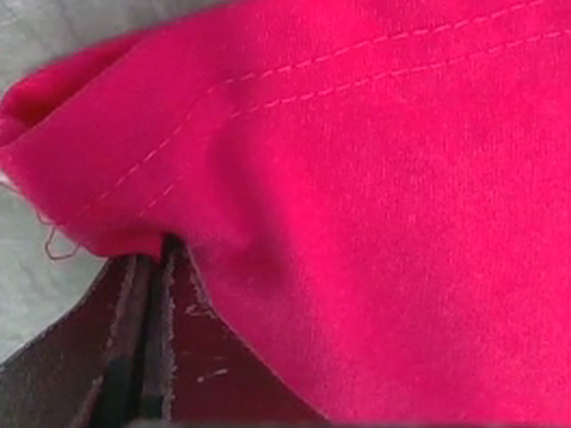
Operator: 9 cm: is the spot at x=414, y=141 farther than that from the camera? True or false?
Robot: true
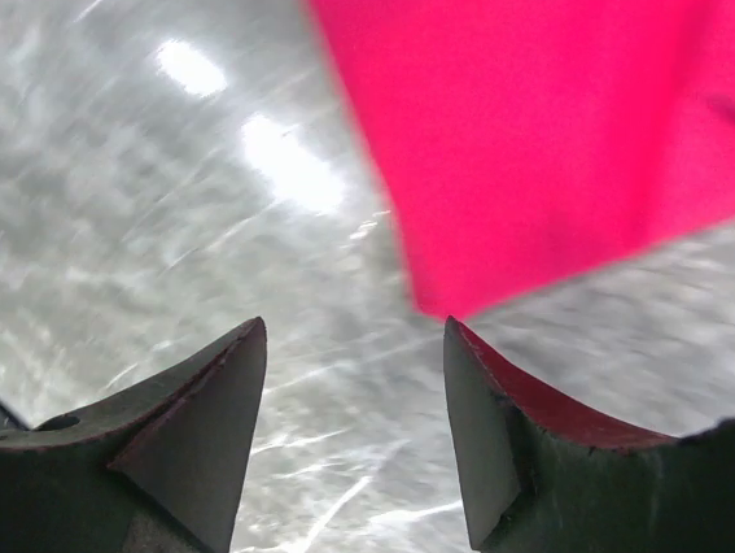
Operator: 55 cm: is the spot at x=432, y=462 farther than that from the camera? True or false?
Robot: false
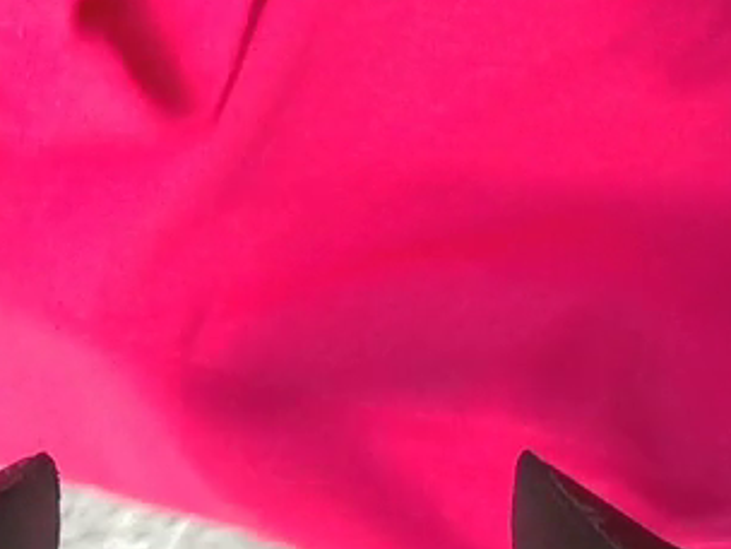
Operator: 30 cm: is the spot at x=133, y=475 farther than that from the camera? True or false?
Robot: false
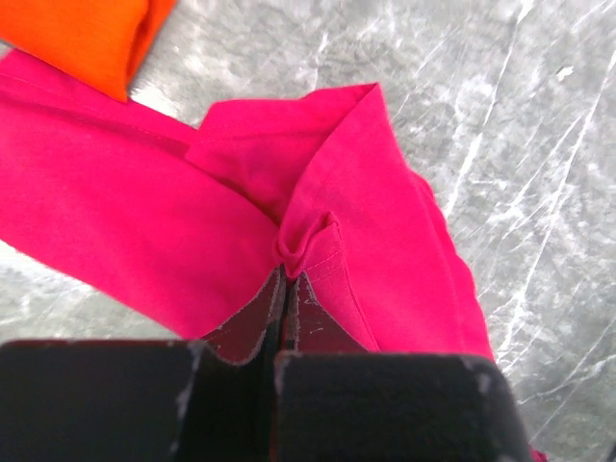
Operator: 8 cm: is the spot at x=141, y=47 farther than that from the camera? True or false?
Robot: true
